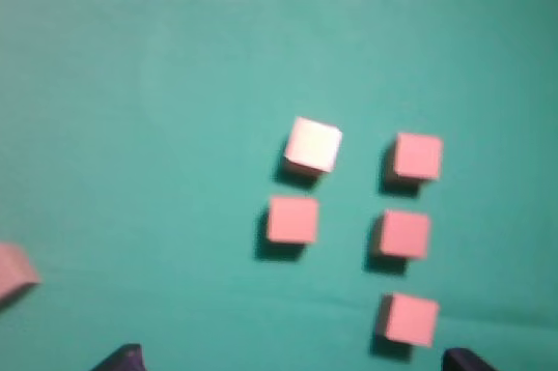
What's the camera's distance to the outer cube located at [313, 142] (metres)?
approx. 0.341 metres
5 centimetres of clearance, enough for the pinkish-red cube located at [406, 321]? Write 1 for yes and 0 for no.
1
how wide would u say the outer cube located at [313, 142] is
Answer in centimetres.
approx. 3.3 centimetres
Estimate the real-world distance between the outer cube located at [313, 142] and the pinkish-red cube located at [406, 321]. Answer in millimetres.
approx. 133 millimetres
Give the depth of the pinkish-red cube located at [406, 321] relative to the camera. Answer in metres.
approx. 0.330 metres
